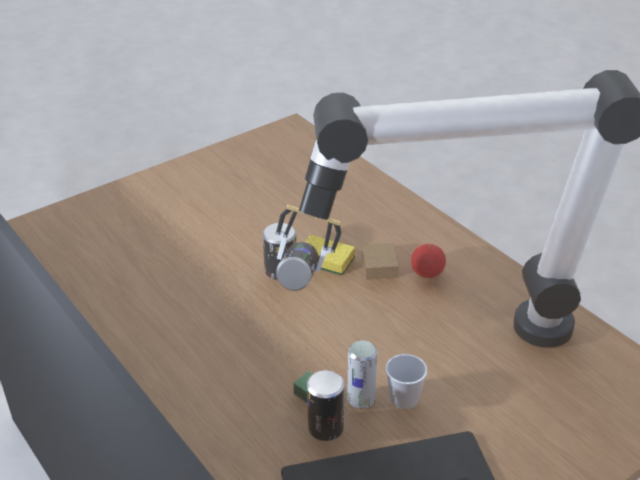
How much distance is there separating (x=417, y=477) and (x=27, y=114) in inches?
114.67

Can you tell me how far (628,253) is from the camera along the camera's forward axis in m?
3.133

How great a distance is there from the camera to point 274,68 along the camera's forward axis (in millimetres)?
4263

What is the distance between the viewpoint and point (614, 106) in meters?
1.530

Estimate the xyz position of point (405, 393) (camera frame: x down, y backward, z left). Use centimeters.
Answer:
(28.3, -169.0, -15.8)

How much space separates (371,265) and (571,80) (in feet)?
8.149

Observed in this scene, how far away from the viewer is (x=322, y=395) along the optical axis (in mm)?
1593

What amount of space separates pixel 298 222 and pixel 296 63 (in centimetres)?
224.1

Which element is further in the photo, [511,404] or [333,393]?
[511,404]

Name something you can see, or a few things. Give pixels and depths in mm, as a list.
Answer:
- can [325, 405]: 1604 mm

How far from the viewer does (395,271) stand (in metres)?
2.023

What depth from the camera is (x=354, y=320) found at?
1.925 meters

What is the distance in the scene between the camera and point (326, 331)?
6.229ft

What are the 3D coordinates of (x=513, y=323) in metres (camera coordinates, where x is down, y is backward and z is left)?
(0.173, -1.902, -0.402)

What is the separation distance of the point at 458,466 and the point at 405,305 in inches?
17.49

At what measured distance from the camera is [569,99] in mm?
1572

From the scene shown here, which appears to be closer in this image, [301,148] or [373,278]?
[373,278]

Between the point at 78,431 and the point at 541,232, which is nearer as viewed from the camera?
the point at 78,431
